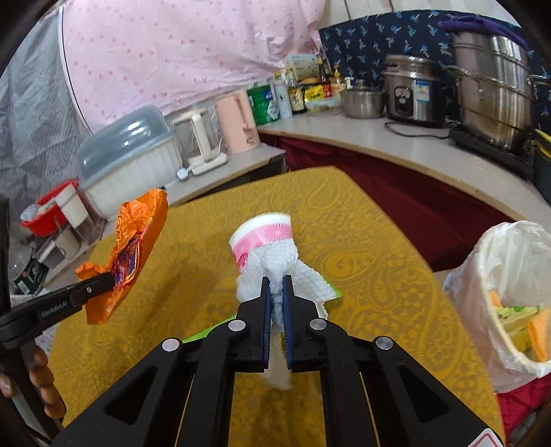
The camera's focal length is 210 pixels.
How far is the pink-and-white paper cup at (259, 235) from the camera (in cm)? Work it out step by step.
Actual size ≈ 8.9 cm
Opposite edges: (233, 253), (289, 216)
Size in the image = √((289 − 233)² + (253 − 216)²) = 67 px
Depth = focal length × actual size / size in the image = 210 × 8.9 / 67 = 27.9 cm
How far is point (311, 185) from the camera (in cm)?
41.1
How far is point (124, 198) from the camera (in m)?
0.588
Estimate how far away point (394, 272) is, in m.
0.220
